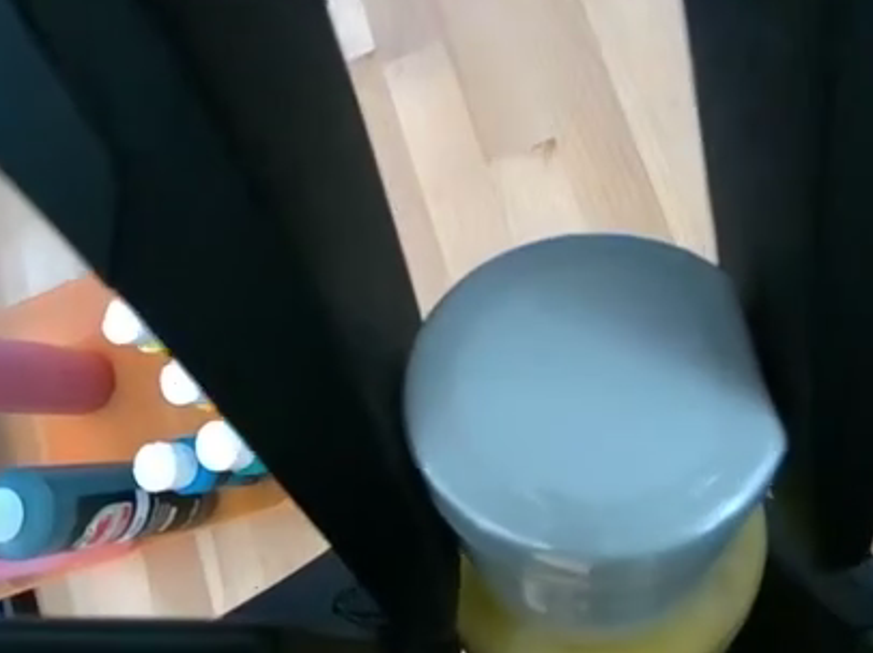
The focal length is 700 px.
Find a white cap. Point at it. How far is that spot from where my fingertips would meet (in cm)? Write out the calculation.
Where the fingertips would meet: at (570, 485), depth: about 11.0 cm
White cap: at (590, 430), depth: about 4.9 cm
Forward = object depth - fingertip depth = 4.9 - 11.0 = -6.1 cm
Right of the fingertips: about -0.4 cm
Down from the fingertips: about -1.4 cm
Total distance = sqrt(forward^2 + right^2 + down^2) = sqrt((-6.1)^2 + (-0.4)^2 + (-1.4)^2) = 6.3 cm
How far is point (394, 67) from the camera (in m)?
0.48
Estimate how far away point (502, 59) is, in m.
0.47
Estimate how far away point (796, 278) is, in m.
0.04
